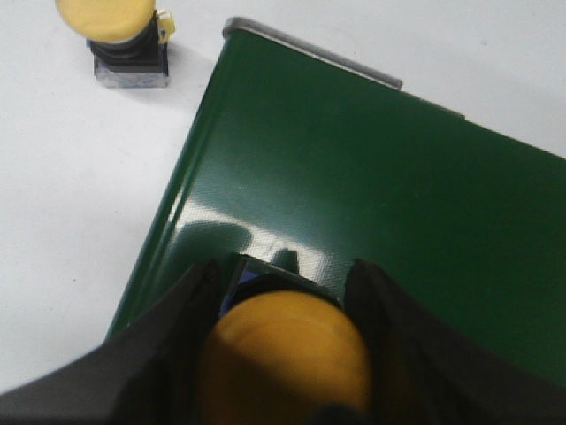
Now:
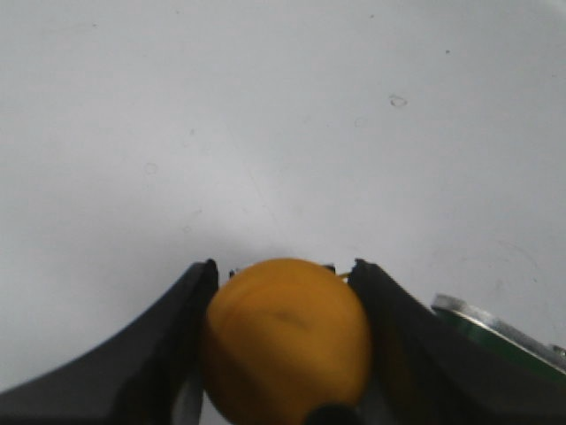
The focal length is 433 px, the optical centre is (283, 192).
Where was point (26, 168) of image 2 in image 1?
out of view
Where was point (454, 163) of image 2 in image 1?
out of view
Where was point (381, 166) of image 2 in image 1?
out of view
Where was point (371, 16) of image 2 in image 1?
out of view
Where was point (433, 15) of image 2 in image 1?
out of view
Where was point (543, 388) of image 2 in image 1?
on the gripper
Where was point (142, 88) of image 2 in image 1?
out of view
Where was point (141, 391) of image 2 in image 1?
on the gripper
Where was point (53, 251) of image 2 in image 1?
out of view
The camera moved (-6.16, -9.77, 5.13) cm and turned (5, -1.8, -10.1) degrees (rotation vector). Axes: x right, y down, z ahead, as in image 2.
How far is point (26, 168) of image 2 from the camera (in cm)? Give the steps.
In image 1: out of view, so can't triangulate
Depth by eye ≈ 19.3 cm
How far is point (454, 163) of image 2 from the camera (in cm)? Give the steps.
In image 1: out of view, so can't triangulate
Depth by eye ≈ 22.4 cm
